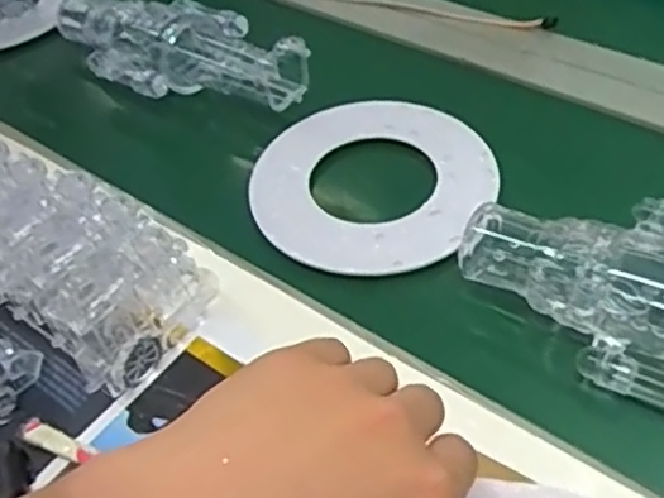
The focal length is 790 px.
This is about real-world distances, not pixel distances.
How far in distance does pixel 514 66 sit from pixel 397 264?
0.909 ft

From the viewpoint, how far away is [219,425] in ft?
0.829

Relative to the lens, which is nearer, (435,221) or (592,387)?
(592,387)

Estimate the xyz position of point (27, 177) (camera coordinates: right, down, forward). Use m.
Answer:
(-0.217, -0.051, 0.563)

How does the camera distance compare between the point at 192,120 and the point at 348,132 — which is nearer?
the point at 348,132

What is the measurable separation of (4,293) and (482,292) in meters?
0.340

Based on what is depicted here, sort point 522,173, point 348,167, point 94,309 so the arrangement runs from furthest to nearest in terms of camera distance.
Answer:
1. point 522,173
2. point 348,167
3. point 94,309

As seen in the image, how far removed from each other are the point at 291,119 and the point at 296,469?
0.480 meters

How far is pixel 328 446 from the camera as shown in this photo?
0.250 metres

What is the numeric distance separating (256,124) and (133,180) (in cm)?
14.0

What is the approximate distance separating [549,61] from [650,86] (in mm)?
98

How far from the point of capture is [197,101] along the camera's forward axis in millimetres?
763

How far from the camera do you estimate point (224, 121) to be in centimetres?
78.4

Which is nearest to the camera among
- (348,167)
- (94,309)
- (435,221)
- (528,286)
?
(94,309)

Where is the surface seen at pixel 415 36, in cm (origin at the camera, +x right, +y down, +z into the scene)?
(8.3, -21.3, 77.4)

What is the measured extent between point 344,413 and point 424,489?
0.035m

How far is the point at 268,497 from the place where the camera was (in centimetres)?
23.5

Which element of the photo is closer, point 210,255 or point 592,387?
point 592,387

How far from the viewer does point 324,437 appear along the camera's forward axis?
0.824 ft

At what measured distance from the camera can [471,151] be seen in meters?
0.643

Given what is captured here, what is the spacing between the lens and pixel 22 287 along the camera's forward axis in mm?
566

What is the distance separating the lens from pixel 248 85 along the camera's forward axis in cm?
69.7

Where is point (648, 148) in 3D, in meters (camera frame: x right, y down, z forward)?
(0.274, -0.087, 0.673)
